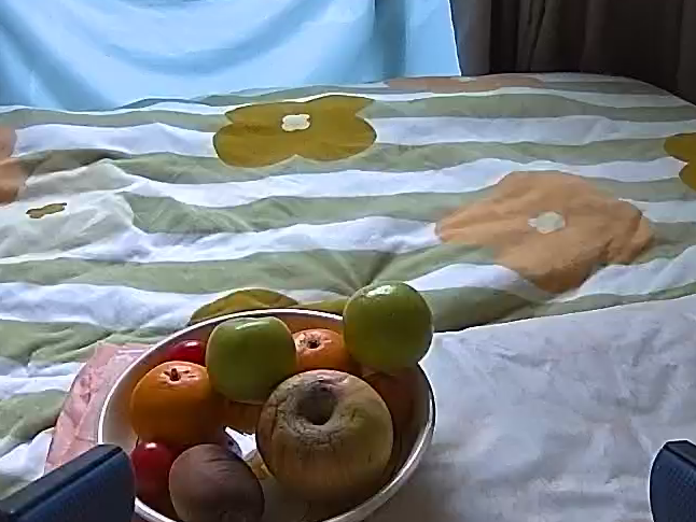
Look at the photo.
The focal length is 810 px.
Prompt: If an object at the centre and the kiwi were listed from right to left, would the kiwi be listed before or after the centre object?
Response: after

Prompt: Would someone who claims the kiwi lies left of the image centre be mistaken?
Response: no

